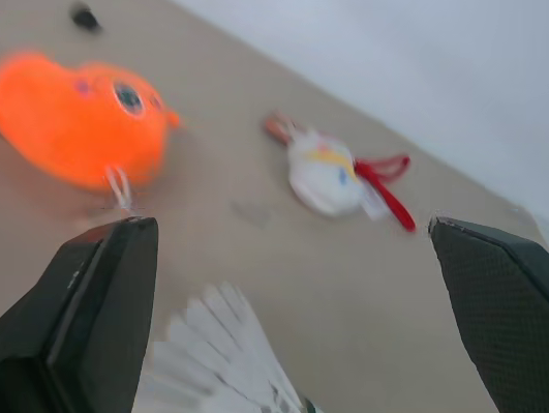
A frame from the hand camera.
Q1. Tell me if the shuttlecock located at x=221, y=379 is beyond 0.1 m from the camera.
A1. Yes.

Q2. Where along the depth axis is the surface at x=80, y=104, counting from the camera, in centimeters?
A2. Maybe 19.7 cm.

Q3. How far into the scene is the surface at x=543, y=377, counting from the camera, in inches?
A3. 2.6 in, roughly.

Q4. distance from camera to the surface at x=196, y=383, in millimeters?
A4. About 171 mm.

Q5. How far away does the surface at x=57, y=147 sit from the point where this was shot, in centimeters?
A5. Estimated at 18.9 cm.

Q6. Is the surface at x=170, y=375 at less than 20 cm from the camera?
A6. Yes.

